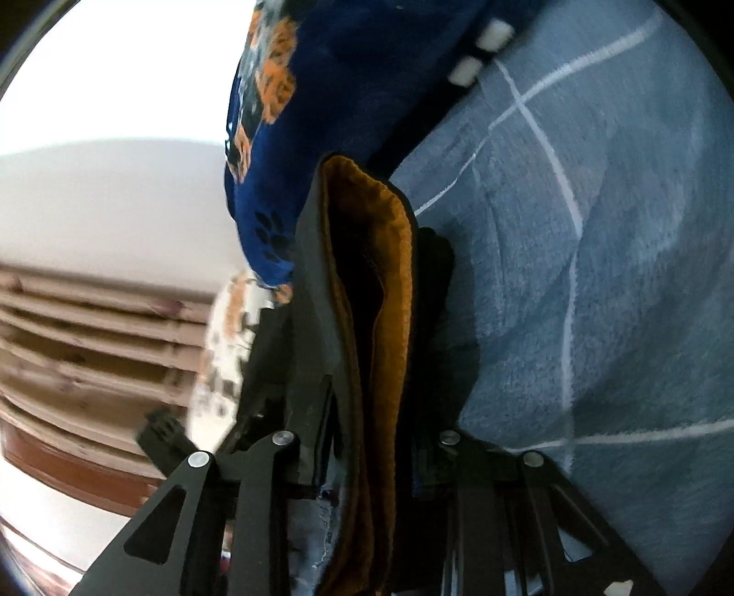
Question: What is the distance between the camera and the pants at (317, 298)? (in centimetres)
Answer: Roughly 10.4 cm.

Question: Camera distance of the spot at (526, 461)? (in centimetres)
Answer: Close to 6.5 cm.

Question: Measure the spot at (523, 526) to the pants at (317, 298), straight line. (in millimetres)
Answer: Just about 101 mm.

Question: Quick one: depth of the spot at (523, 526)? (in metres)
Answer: I'd estimate 0.049 m.

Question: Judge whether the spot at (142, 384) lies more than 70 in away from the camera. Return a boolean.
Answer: false

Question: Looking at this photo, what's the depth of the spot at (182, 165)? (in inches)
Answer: About 15.4 in from the camera.

